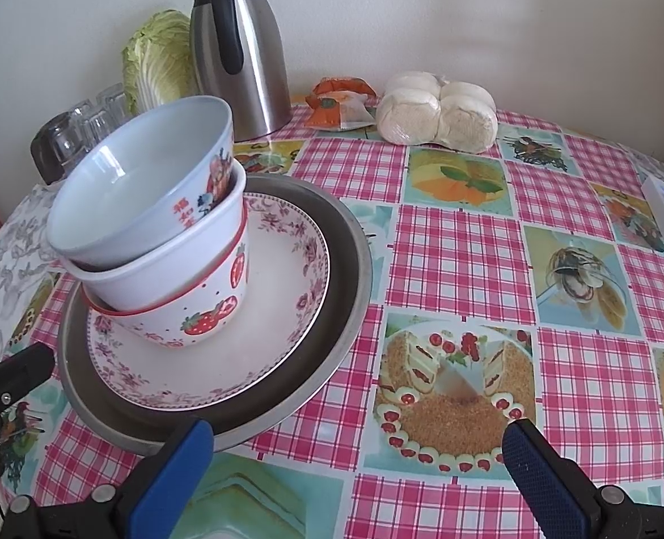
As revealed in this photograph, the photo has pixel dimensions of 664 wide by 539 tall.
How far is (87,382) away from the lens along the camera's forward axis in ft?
0.563

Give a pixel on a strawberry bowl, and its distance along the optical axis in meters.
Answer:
[212,315], 0.190 meters

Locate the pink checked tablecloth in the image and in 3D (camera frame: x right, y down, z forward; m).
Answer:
[462,258], at (0.112, -0.011, 0.287)

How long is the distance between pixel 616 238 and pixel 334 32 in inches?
20.45

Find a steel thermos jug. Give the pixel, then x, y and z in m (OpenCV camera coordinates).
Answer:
[241,49], at (-0.107, -0.258, 0.336)

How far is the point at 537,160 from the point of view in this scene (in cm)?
39.2

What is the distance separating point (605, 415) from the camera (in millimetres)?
180

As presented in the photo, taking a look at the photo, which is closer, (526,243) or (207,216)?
(207,216)

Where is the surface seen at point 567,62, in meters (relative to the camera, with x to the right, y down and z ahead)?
(0.387, -0.378, 0.417)

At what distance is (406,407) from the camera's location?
208mm

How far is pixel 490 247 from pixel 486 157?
0.168 m

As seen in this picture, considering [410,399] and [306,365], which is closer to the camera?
[306,365]

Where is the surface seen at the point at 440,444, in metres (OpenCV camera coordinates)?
(0.067, 0.107, 0.188)

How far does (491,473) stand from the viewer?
0.562 feet

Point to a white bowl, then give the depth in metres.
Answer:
(167, 264), 0.144 metres

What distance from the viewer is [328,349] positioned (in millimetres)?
178

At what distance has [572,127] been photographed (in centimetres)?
49.7

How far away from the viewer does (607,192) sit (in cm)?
34.5

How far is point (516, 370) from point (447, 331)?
0.060 m

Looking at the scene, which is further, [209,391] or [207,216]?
[209,391]

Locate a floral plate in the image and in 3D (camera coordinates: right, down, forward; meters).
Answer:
(280,304), at (-0.035, 0.023, 0.234)

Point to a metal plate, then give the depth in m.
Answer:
(343, 281), 0.209 m

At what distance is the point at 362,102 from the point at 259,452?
428 millimetres
